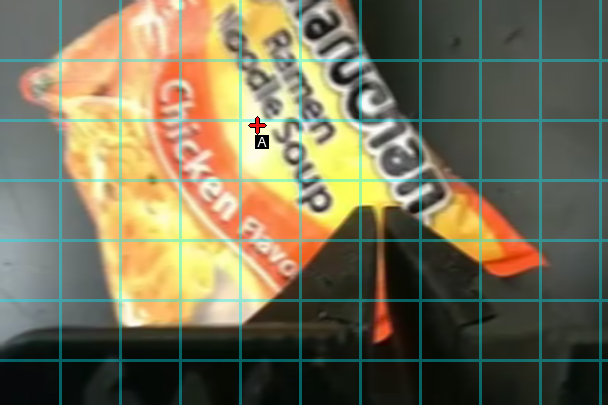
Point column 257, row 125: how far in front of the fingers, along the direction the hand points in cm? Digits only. 2.7
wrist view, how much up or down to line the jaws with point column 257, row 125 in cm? 1.5 up
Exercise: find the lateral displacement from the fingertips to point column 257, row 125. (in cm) 3.1 left
